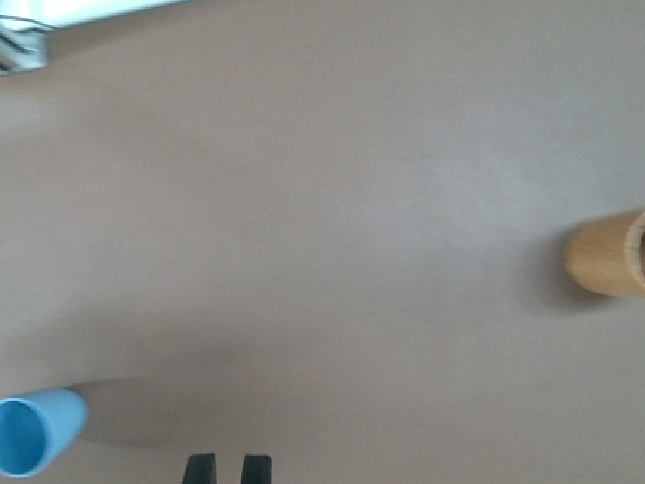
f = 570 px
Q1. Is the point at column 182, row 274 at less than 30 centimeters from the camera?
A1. no

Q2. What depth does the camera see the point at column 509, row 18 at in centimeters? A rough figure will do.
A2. 63 centimeters

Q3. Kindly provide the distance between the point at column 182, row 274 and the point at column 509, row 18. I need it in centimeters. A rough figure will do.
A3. 44 centimeters

